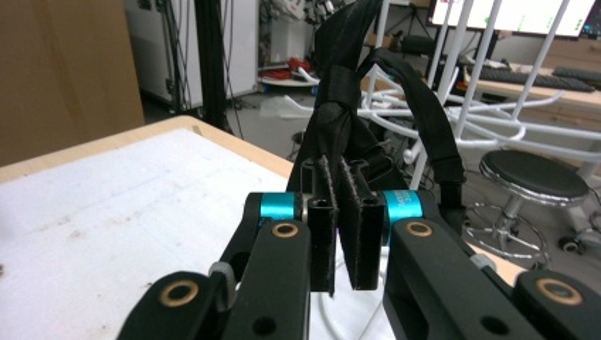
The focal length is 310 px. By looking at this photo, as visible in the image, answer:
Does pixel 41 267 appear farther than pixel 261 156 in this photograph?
No

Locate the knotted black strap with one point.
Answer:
[347,112]

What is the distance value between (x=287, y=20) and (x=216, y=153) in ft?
8.70

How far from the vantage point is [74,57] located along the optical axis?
153.6 centimetres

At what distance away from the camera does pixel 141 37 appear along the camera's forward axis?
212.2 centimetres

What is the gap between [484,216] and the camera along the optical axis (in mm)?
1400

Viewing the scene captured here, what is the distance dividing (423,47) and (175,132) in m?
2.57

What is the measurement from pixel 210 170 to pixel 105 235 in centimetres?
17.7

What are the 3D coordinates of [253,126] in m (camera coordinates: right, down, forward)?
(-0.344, -0.314, 2.260)

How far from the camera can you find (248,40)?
259.3cm

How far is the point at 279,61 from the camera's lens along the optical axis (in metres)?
3.08

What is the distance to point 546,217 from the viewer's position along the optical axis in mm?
1508

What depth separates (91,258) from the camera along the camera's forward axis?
0.33m

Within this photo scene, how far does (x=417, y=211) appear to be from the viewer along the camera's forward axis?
3.22 inches

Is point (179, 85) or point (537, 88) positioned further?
point (179, 85)

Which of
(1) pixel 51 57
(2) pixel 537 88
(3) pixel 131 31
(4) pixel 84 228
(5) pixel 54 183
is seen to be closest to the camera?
(4) pixel 84 228

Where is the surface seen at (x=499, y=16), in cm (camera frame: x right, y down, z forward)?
(85.7, -65.9, 131.2)

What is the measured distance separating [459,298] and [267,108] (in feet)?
8.57
